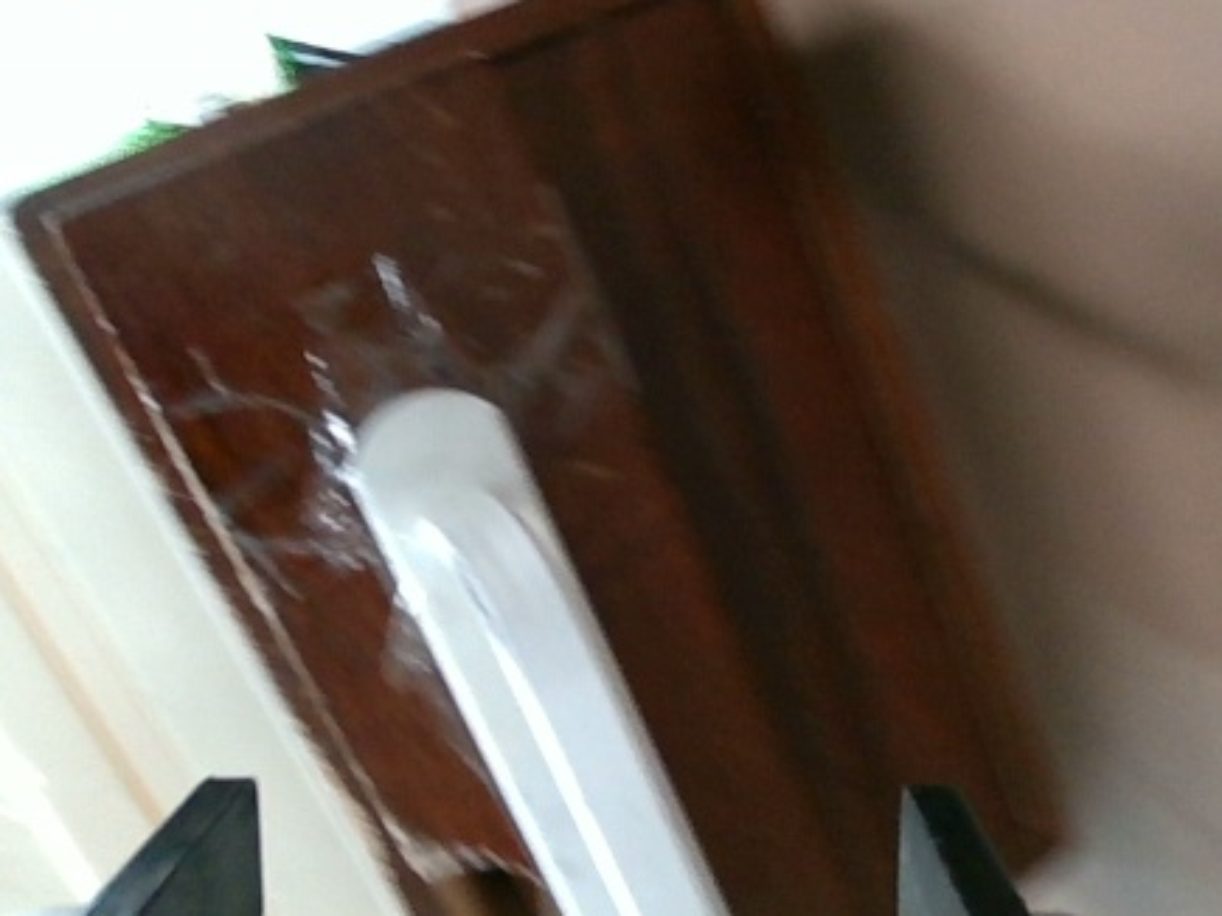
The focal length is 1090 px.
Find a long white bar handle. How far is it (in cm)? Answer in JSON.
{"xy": [501, 605], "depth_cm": 26.9}
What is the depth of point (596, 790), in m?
0.281
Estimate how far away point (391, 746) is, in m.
0.308
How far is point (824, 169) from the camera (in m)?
0.340
